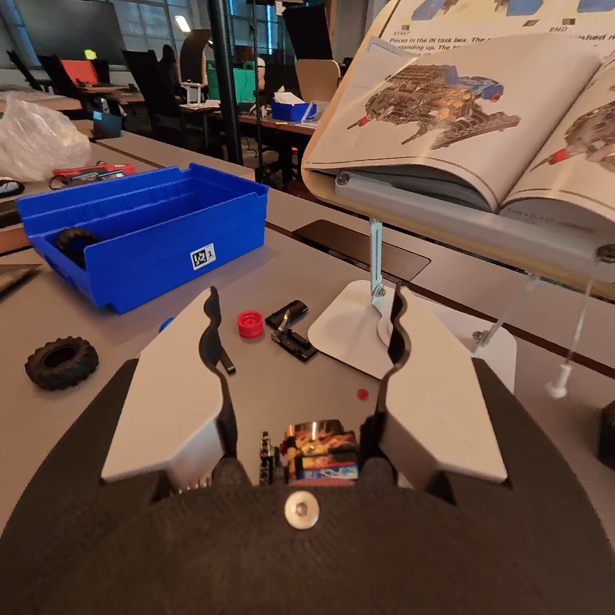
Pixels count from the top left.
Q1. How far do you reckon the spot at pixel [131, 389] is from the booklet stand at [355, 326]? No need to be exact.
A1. 31 cm

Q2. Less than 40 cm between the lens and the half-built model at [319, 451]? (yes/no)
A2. Yes

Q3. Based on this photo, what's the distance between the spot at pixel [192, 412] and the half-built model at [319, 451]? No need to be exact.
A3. 14 cm

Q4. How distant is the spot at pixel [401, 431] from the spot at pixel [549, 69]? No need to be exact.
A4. 26 cm

